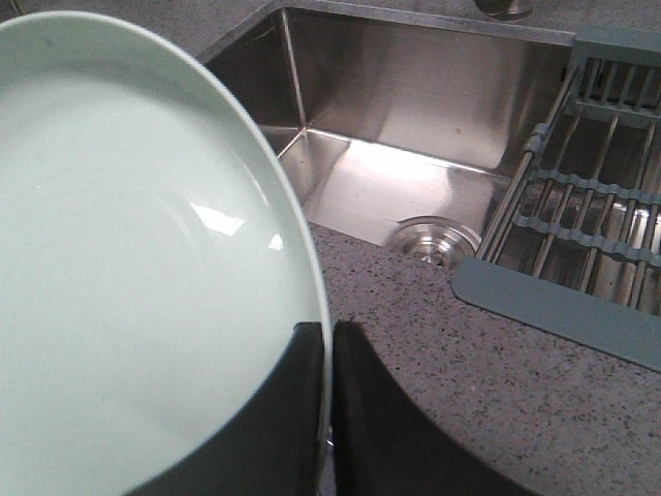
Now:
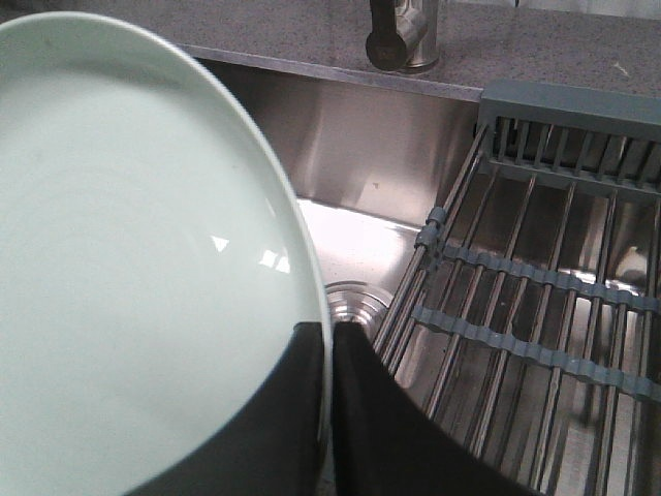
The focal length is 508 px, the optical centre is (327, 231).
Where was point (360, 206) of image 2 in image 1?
[439, 152]
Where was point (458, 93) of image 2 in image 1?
[551, 37]
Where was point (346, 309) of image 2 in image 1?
[430, 239]
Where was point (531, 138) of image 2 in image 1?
[616, 81]
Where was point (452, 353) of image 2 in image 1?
[549, 248]
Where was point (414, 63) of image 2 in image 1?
[511, 10]
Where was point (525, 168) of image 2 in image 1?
[608, 109]
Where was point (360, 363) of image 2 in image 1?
on the gripper
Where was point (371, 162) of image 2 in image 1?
[457, 108]
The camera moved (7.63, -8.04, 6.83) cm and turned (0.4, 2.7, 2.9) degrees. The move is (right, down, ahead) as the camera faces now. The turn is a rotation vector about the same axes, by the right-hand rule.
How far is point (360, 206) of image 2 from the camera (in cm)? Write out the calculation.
Match in image 1: (439, 152)
Lens distortion: small
With the camera's turn undone = (439, 152) rotated by (-0.4, -2.7, -2.9) degrees = (410, 151)
Parallax in y = 151 - 206 = -55 px
Pixels from centre = 151 - 231 = -80 px
Depth = (focal length * move down - pixels from centre * move ahead) / parallax = (508 * (-8.04) - (-80) * 6.83) / (-55) = (-4084.32 - (-546.4)) / (-55) = -3537.92 / (-55) = 64.3 cm
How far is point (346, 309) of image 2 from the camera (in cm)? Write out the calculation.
Match in image 1: (430, 239)
Lens distortion: small
With the camera's turn undone = (430, 239) rotated by (-0.4, -2.7, -2.9) degrees = (406, 238)
Parallax in y = 238 - 309 = -71 px
Pixels from centre = 238 - 231 = 7 px
Depth = (focal length * move down - pixels from centre * move ahead) / parallax = (508 * (-8.04) - 7 * 6.83) / (-71) = (-4084.32 - 47.81) / (-71) = -4132.13 / (-71) = 58.2 cm
